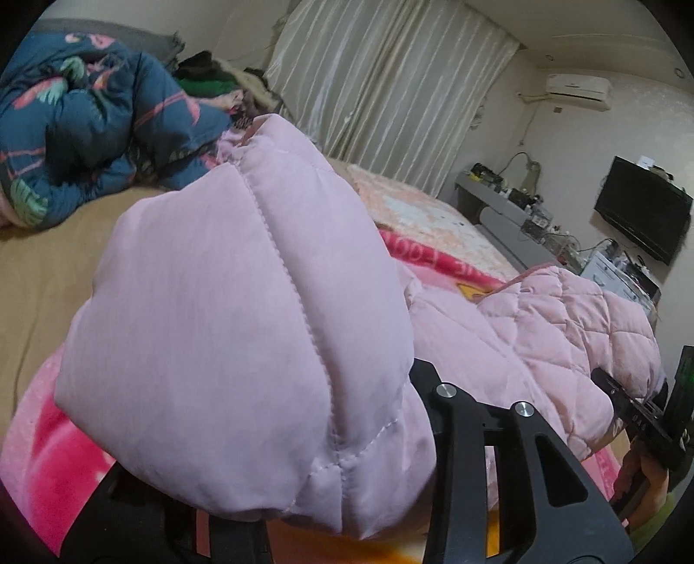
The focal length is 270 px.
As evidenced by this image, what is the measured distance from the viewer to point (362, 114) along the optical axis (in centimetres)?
220.8

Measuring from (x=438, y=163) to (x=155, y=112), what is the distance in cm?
270.4

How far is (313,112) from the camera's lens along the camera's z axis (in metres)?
2.239

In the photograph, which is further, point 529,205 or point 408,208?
point 529,205

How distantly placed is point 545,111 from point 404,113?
1643 mm

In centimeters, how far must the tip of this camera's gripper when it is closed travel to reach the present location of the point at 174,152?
62.5

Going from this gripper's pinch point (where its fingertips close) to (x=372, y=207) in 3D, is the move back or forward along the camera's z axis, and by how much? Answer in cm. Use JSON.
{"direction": "forward", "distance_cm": 76.2}

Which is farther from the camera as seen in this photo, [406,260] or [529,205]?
[529,205]

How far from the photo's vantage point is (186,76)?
120.4cm

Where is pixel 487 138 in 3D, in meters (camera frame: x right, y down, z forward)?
(1.580, -1.544, 2.413)

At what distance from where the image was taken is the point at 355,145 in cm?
239.9

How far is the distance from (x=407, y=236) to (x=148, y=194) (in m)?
0.709

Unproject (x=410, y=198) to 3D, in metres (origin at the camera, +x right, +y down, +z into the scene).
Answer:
(0.337, -0.412, 1.342)

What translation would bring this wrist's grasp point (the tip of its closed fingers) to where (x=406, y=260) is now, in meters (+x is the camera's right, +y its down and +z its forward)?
(0.139, -0.070, 0.478)

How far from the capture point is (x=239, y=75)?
4.977 feet

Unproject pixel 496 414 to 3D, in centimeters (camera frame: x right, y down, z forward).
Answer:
(4.9, 4.5, 6.9)

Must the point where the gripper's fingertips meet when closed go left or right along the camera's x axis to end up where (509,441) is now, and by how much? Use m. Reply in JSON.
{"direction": "right", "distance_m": 0.050}

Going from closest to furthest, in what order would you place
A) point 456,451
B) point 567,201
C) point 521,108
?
1. point 456,451
2. point 567,201
3. point 521,108

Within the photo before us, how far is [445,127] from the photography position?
2.328 meters

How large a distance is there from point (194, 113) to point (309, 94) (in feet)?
6.917

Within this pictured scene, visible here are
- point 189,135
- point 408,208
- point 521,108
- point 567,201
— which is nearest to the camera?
point 189,135

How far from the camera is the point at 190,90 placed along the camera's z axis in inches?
49.39

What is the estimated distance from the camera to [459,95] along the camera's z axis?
6.919 ft

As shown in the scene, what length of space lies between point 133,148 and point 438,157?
273.3 centimetres

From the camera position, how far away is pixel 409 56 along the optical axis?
1.874 metres

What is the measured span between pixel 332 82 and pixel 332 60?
0.246 m

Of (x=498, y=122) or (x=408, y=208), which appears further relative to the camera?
(x=498, y=122)
